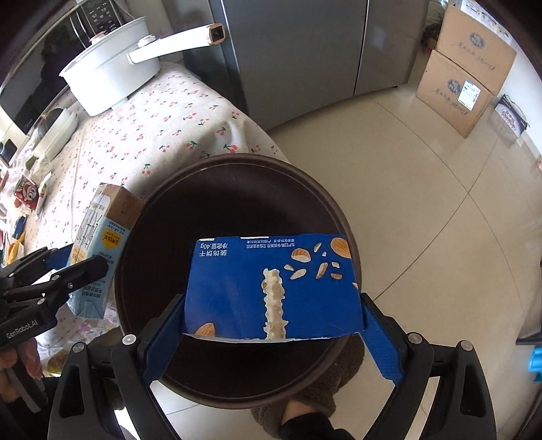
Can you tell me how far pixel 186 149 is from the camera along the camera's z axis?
206mm

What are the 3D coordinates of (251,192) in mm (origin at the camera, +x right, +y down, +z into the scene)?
(-27, -59, 260)

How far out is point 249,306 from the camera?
0.316ft

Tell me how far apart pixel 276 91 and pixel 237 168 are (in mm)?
355

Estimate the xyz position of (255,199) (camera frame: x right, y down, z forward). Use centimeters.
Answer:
(-2.3, -5.0, 27.1)

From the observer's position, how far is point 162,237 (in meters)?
0.24

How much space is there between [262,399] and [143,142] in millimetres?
313

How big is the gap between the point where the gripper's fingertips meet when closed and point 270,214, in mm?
164

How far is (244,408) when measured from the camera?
13.3 centimetres

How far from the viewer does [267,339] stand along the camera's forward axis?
8.7 cm

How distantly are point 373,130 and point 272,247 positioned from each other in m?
0.67

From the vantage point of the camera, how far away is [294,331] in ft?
0.29

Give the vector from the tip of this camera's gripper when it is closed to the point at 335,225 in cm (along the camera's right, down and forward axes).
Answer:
(5.7, -4.8, 5.8)

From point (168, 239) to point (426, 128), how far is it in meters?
0.92

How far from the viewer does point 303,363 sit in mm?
163

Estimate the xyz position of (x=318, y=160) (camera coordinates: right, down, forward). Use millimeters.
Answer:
(127, -215, 539)

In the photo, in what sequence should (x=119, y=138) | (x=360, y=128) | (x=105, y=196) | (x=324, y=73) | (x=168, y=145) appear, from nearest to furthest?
(x=105, y=196) < (x=168, y=145) < (x=119, y=138) < (x=324, y=73) < (x=360, y=128)

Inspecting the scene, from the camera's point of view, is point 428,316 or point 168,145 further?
point 428,316

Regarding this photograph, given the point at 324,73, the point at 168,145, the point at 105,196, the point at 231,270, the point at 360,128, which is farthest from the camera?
the point at 360,128

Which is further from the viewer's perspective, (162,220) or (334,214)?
(162,220)

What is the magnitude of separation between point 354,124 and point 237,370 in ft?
2.36

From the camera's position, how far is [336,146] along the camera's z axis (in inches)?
21.74

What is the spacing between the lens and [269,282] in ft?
0.34

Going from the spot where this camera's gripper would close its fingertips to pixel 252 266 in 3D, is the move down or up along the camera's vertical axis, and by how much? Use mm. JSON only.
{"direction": "up", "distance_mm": 22}

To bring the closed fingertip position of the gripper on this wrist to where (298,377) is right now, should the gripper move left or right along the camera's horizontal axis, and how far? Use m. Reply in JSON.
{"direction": "right", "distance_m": 0.021}

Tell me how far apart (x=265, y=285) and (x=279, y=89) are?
511mm

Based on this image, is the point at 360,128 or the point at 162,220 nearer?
the point at 162,220
